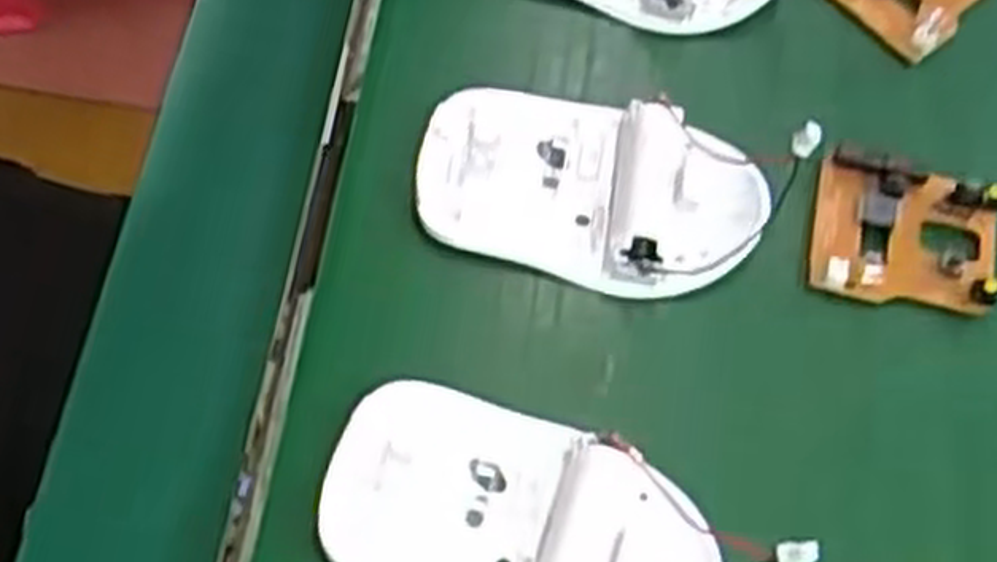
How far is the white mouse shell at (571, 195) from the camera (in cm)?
35.8
